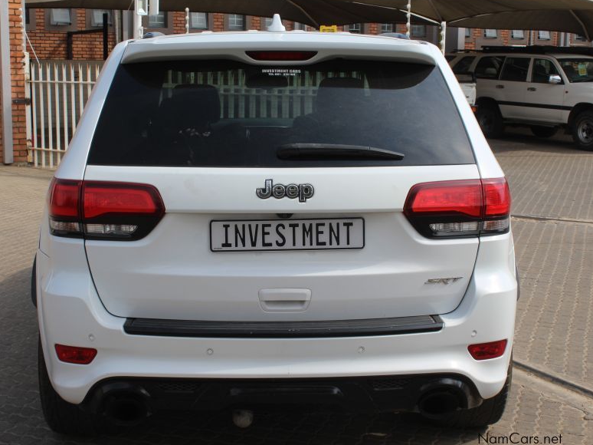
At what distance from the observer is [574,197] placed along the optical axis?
12309mm

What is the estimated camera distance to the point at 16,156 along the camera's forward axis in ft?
46.6

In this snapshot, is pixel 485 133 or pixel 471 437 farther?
pixel 485 133

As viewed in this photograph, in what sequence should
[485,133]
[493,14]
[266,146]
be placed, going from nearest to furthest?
[266,146] → [485,133] → [493,14]

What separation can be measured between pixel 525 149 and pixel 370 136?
639 inches

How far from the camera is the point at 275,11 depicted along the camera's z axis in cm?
2472

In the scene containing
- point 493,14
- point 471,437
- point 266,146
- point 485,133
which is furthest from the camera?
point 493,14

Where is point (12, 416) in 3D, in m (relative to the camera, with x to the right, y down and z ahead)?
(-1.32, 0.90, 4.24)

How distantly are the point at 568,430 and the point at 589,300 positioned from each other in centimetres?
264

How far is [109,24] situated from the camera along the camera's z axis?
2916cm

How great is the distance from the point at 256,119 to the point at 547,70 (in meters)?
17.0

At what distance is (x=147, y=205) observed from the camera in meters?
3.19

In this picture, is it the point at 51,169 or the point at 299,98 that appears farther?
the point at 51,169

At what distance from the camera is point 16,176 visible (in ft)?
43.3

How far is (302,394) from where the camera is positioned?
3237mm

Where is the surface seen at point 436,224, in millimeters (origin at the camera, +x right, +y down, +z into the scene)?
(502, 7, 3285)

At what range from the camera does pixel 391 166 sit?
129 inches

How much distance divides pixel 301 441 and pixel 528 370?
1.62 meters

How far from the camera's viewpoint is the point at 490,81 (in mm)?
20463

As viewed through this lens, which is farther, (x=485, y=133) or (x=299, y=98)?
(x=485, y=133)

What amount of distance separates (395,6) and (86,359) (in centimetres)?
1794

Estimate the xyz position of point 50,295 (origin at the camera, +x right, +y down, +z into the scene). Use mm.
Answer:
(-882, 260, 3285)

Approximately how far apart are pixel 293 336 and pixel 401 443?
3.56 ft
